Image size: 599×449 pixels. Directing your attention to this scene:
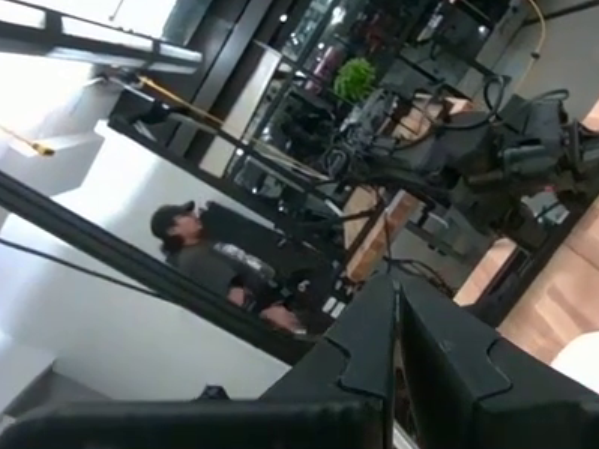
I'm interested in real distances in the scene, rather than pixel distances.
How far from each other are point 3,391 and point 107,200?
5.711ft

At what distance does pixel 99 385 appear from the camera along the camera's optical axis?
485.6cm

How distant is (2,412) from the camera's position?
13.641ft

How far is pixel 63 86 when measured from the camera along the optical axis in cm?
400.2

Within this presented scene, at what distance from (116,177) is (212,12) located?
5.919 feet

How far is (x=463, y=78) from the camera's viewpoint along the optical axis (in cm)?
452.6

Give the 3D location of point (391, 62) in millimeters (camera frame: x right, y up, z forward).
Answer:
(880, 1554, 4575)

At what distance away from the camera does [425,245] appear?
124.42 inches

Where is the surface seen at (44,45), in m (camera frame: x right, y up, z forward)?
(-1.082, 0.766, 2.209)

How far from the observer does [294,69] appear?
189.94 inches

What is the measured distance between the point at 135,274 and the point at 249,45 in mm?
4482

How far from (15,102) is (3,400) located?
2366mm

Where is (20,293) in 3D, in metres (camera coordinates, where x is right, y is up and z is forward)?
(-2.447, -0.607, 4.667)

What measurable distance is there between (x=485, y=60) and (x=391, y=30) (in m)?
0.946

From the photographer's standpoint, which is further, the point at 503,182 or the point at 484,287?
the point at 484,287

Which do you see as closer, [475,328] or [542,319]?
[475,328]

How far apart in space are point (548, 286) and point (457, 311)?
2.242ft

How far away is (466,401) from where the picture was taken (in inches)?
2.50

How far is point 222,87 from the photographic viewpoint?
16.290ft

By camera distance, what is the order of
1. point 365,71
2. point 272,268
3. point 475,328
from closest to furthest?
point 475,328, point 272,268, point 365,71

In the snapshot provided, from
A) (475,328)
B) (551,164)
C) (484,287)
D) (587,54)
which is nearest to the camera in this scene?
(475,328)

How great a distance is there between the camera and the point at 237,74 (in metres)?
4.925
